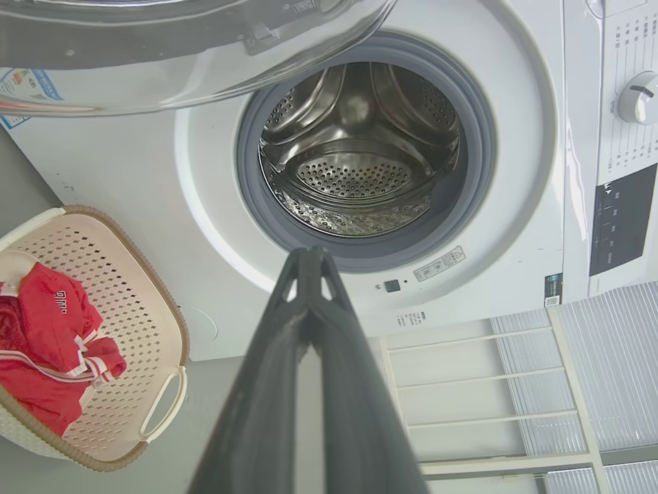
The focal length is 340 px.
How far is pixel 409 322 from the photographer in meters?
0.592

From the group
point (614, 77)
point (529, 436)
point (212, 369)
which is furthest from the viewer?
point (529, 436)

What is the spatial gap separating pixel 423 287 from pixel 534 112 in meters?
0.298

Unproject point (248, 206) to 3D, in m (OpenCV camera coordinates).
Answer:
(-0.124, -0.062, 0.507)

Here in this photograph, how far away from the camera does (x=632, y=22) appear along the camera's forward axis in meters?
0.338

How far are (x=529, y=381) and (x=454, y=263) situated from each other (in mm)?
1400

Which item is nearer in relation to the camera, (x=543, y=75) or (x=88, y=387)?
(x=543, y=75)

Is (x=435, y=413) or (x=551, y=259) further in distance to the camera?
(x=435, y=413)

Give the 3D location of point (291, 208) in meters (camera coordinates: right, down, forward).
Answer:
(-0.063, -0.063, 0.553)

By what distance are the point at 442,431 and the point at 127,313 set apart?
163.0 cm

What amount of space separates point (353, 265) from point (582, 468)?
160.1cm

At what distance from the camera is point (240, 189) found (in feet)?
1.629

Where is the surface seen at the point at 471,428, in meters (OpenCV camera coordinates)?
(0.674, 0.864, 1.626)

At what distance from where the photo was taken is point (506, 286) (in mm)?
533

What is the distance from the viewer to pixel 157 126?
1.412 ft

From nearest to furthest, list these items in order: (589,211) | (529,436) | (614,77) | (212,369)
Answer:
(614,77) → (589,211) → (212,369) → (529,436)

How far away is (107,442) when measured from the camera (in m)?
0.427

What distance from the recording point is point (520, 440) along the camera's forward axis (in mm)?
1542

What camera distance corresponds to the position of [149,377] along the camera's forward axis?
1.708 ft

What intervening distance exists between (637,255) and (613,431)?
1.347 m

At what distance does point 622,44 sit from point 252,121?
0.428m

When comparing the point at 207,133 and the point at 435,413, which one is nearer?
the point at 207,133

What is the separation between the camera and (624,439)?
1367 mm
